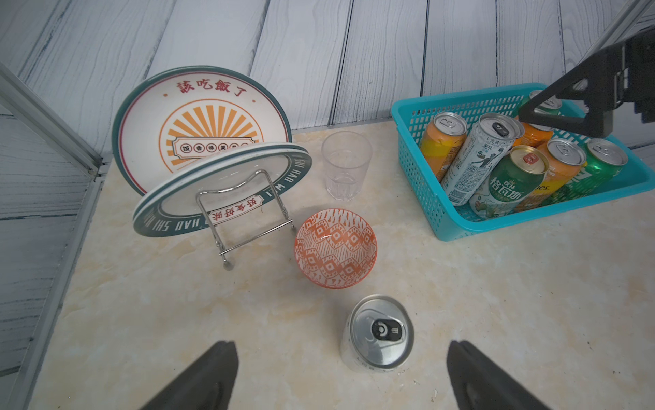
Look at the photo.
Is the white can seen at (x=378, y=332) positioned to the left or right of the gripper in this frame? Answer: Right.
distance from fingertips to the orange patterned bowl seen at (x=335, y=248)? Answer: Approx. 0.266 m.
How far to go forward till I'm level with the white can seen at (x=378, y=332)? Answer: Approx. 0.063 m.
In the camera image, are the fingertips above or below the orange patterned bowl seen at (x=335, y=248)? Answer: Below.
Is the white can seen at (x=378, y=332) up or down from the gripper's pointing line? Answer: Down.
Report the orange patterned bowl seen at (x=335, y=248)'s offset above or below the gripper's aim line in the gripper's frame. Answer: 0.117 m down.
